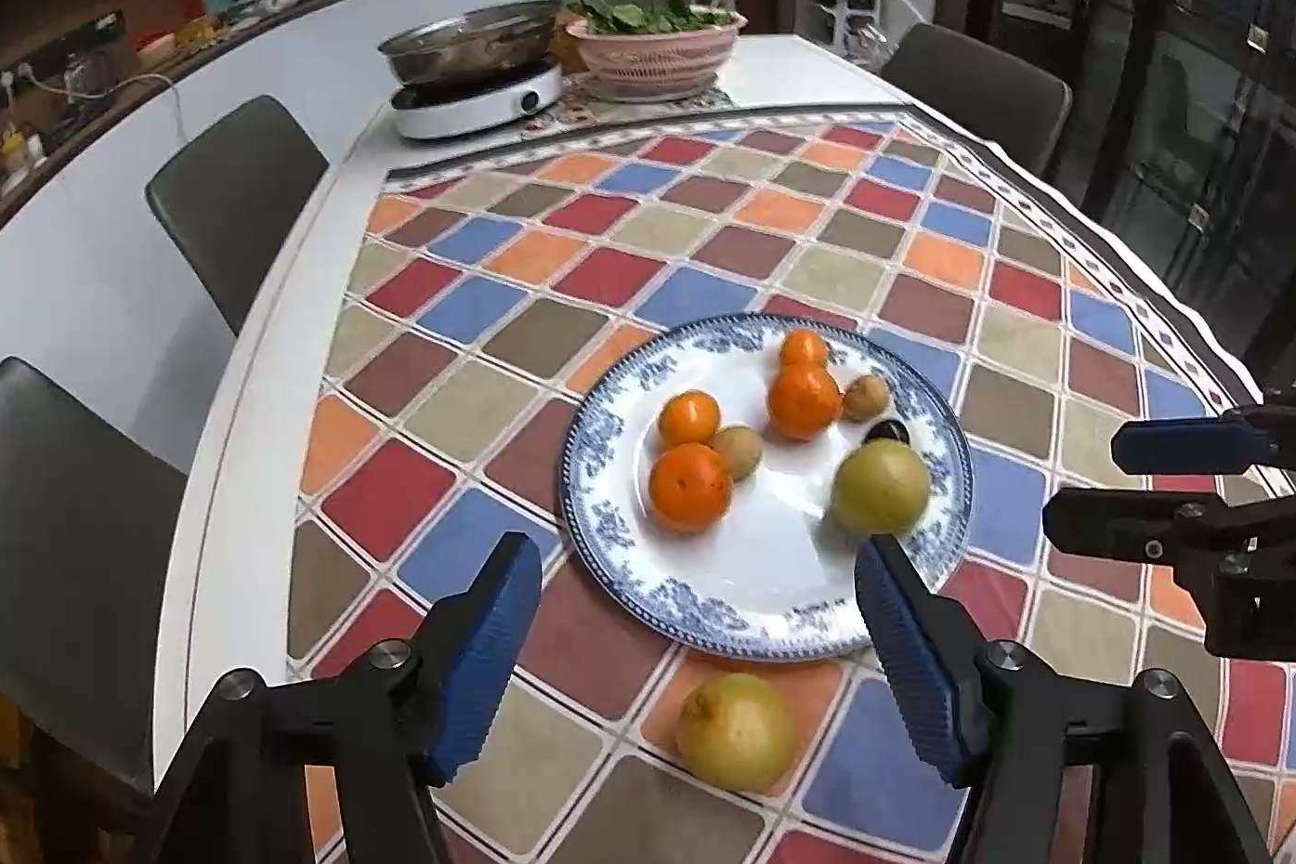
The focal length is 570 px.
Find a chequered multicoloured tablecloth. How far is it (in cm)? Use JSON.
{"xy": [612, 267], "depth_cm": 43.0}
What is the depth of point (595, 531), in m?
0.264
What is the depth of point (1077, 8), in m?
1.062
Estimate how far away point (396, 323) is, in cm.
39.4
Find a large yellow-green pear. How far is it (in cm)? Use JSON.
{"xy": [881, 486], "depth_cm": 24.3}
